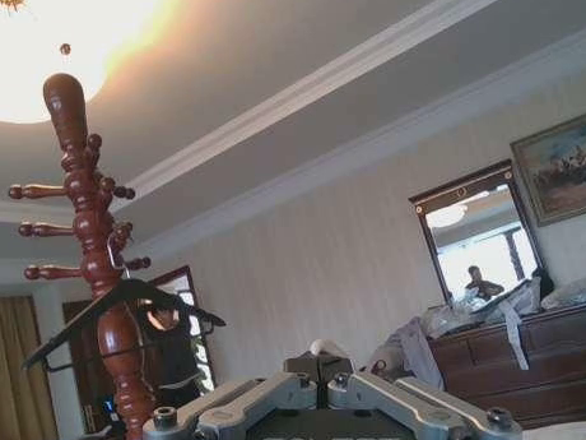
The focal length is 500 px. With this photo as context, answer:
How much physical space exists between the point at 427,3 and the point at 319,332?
2.56m

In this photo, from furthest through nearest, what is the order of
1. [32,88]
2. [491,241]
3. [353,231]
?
1. [353,231]
2. [491,241]
3. [32,88]

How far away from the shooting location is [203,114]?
3.27 metres

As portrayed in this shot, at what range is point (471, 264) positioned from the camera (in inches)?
138.85

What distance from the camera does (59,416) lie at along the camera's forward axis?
4.85 meters

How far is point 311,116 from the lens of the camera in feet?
11.11

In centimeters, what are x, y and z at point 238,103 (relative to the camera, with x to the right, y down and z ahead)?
(-35.0, -74.3, 326.1)

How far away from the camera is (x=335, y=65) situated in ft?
10.08

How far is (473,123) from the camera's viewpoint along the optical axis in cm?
360.8

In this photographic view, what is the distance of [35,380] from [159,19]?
4.33 m

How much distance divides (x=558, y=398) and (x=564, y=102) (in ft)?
6.17

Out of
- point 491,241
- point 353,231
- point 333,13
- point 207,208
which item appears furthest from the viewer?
point 207,208

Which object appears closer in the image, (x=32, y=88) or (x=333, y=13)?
(x=32, y=88)

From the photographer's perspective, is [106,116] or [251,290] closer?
[106,116]

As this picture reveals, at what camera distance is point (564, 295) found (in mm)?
2864

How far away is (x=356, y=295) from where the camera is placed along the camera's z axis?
4.01 meters

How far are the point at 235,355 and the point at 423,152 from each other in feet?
8.16

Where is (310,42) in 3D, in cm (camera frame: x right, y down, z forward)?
(9.3, -97.1, 280.4)

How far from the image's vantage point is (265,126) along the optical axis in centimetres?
335.5

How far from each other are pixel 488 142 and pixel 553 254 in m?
0.89

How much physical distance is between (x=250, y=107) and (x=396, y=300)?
5.901 feet

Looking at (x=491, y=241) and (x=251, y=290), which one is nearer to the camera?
(x=491, y=241)

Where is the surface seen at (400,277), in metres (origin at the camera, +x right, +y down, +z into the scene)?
(0.824, 0.443, 3.820)
